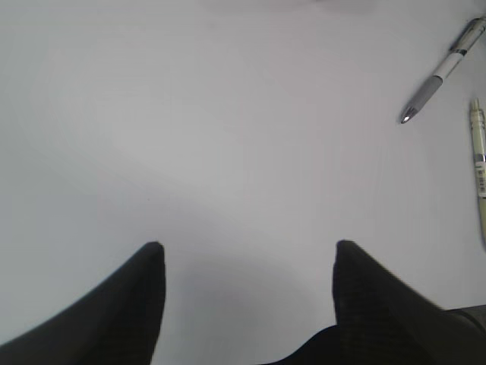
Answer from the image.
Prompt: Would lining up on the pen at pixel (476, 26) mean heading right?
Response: yes

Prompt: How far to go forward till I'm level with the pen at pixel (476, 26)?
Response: 273 millimeters

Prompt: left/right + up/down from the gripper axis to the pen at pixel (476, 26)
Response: right 212 millimeters and up 71 millimeters

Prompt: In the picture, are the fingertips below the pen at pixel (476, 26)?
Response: yes

